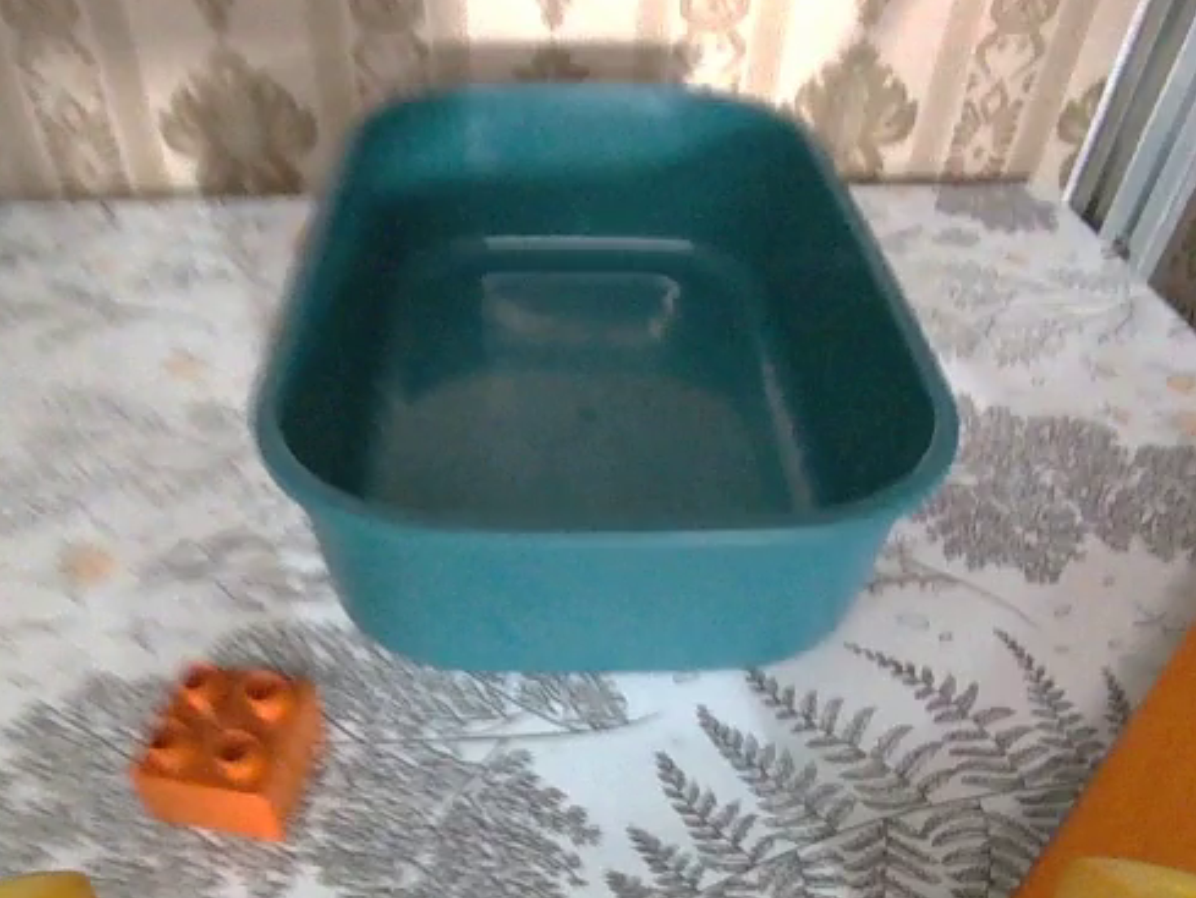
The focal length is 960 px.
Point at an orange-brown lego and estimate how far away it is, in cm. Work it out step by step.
Position in the image: (231, 754)
Edge pixels: (150, 732), (313, 765)
Size in pixels = sqrt((313 - 150)**2 + (765 - 732)**2) = 166 px
True size ~ 3.7 cm
Depth = focal length * true size / size in pixels = 960 * 3.7 / 166 = 21.4 cm
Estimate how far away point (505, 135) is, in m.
0.364
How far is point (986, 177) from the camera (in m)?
0.479
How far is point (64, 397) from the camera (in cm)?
32.5
